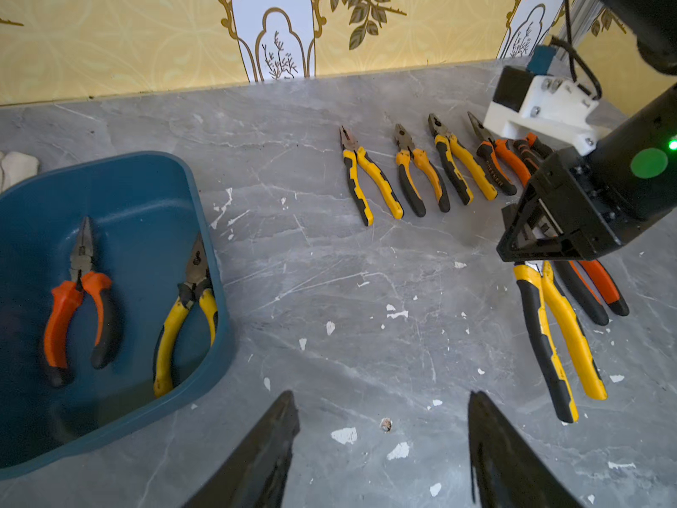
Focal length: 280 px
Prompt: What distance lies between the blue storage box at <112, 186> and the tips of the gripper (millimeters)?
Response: It's 357 mm.

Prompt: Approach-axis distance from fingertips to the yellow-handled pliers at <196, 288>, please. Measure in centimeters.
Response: 16.4 cm ahead.

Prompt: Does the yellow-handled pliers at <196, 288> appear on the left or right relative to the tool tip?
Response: Easy: left.

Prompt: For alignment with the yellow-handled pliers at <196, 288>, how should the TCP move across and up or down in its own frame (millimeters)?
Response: Shift 176 mm to the left and 70 mm down.

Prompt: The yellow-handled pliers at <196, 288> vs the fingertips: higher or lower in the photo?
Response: The yellow-handled pliers at <196, 288> is higher in the photo.

